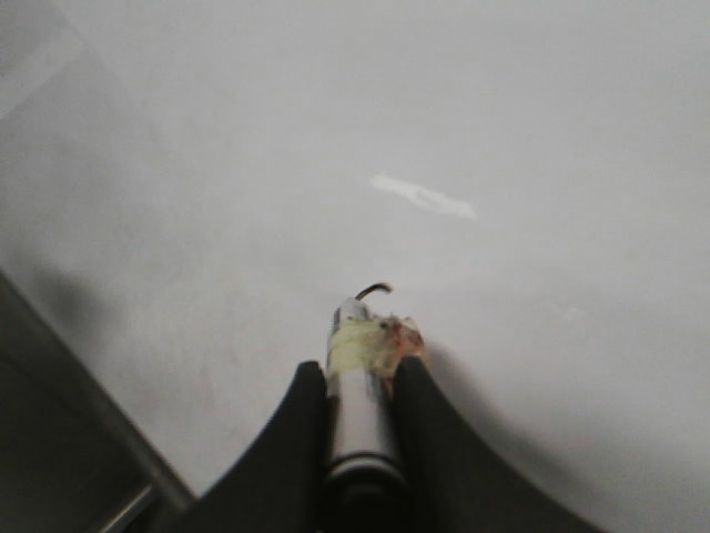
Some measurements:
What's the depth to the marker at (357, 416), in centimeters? 9.3 cm
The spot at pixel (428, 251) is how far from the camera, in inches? 8.1 in
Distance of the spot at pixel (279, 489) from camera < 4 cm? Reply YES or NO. NO
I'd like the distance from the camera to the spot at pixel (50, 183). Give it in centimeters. 42.6 cm
